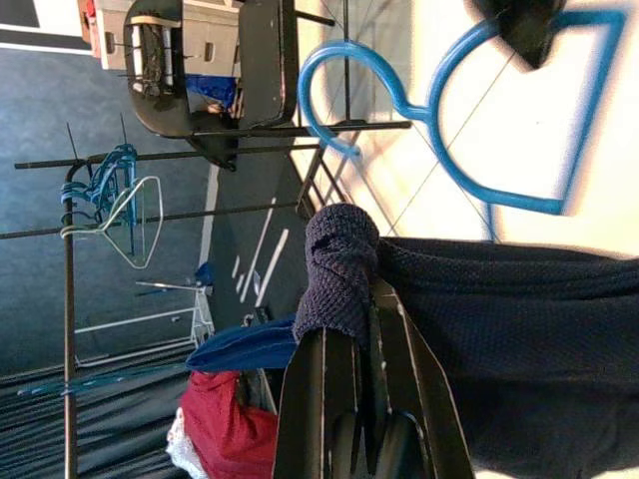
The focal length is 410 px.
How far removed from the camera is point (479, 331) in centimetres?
10.2

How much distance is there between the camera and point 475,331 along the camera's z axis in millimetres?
101

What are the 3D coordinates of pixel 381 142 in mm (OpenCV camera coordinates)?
(179, -307, 1272)

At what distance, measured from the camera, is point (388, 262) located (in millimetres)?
106

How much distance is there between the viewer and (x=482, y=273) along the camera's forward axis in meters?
0.11

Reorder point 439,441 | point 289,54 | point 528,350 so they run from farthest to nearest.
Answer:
point 289,54
point 528,350
point 439,441

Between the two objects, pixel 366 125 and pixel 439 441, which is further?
pixel 366 125

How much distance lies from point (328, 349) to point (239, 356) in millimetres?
862

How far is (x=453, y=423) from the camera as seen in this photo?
6.5 cm

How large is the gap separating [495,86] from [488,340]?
95.8 centimetres

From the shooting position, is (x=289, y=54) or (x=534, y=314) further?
(x=289, y=54)

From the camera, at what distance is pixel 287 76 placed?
1.00 m

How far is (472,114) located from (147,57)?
92.0 centimetres

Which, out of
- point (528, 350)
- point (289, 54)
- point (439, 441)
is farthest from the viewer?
point (289, 54)

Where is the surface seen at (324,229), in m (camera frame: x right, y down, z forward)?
(0.000, -0.003, 0.102)

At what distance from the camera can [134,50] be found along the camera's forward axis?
1168 millimetres

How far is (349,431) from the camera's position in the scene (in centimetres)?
6.4

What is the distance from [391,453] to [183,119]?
134.4 centimetres

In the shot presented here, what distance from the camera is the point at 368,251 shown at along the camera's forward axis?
9.5 centimetres

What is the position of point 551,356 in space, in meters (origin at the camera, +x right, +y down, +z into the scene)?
(0.060, 0.031, 0.108)

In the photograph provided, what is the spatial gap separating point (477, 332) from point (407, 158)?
1.12m

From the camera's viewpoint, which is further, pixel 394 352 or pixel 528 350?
pixel 528 350
